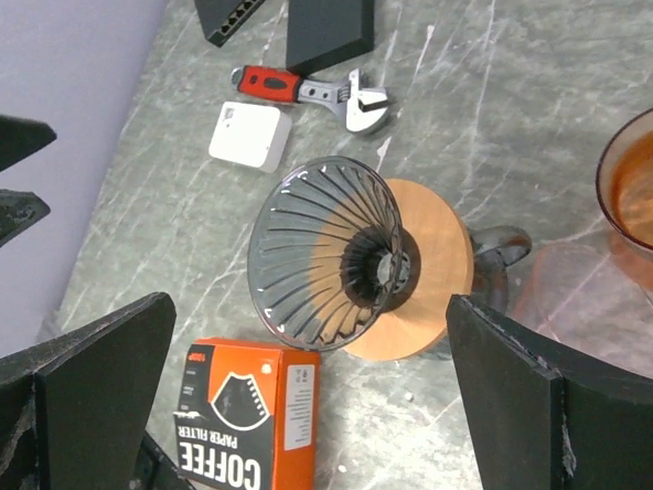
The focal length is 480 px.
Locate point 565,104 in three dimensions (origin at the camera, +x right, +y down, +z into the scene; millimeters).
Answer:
(185, -109, 368)

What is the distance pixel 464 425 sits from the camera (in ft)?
1.22

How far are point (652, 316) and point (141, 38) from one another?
0.79 metres

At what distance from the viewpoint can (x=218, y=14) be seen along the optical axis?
62.6 centimetres

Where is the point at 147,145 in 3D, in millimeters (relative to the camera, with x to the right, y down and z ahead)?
(-270, -150, 719)

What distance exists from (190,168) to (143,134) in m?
0.14

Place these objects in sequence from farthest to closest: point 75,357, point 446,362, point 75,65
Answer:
point 75,65, point 446,362, point 75,357

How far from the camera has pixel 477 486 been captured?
0.36m

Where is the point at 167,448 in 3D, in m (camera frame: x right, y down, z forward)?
(-0.193, 0.246, 0.577)

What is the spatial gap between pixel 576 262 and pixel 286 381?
25.5 cm

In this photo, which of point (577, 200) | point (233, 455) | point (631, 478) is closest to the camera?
point (631, 478)

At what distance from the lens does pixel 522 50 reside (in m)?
0.40

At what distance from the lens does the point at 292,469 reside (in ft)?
1.38

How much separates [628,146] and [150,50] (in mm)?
760

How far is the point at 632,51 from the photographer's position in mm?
346

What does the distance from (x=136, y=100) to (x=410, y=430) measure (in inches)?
25.56

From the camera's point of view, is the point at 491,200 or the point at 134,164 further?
the point at 134,164

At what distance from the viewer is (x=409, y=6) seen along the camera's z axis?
0.47 m

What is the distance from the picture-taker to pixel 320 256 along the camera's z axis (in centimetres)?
31.9

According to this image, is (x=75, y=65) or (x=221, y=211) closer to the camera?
(x=221, y=211)

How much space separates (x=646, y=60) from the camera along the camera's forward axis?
0.34 m

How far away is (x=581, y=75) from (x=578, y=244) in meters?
0.13
